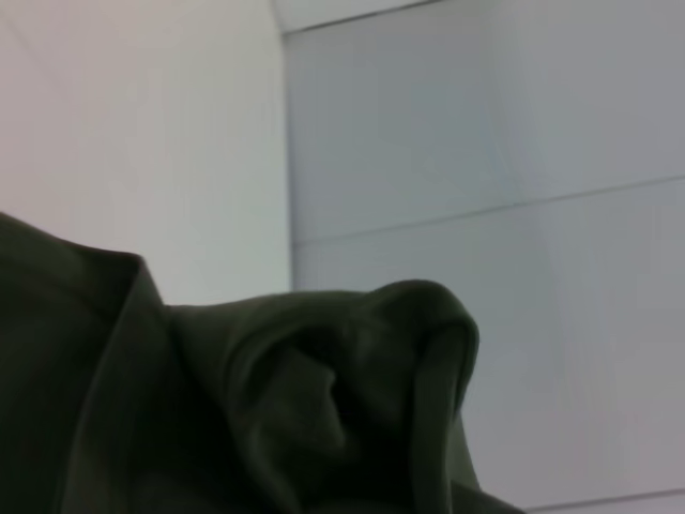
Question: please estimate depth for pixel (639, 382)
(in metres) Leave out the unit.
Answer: 0.761

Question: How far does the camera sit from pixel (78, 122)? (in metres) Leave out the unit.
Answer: 0.381

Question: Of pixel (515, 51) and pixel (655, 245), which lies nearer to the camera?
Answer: pixel (655, 245)

